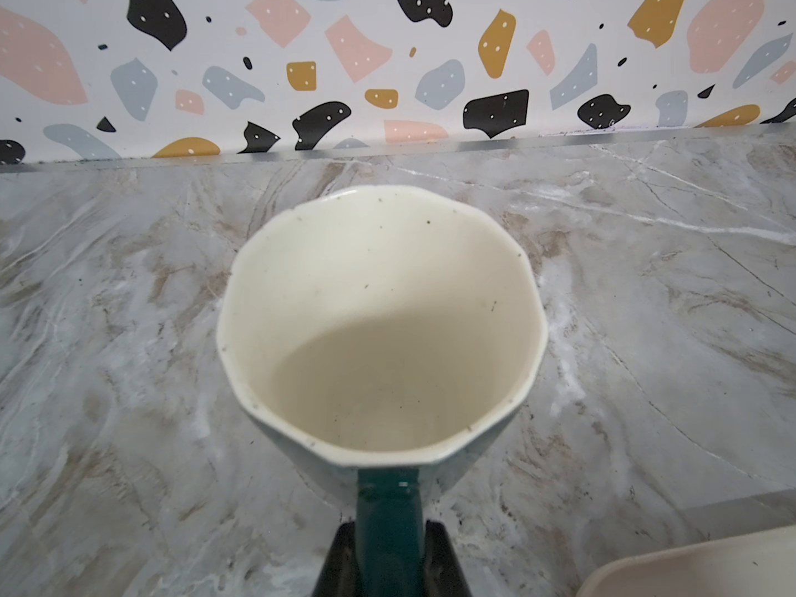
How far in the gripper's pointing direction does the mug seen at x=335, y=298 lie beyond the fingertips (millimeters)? ~58 millimeters.
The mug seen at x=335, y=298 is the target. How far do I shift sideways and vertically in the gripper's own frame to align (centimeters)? Left by 2.0 centimeters / up by 4.1 centimeters.
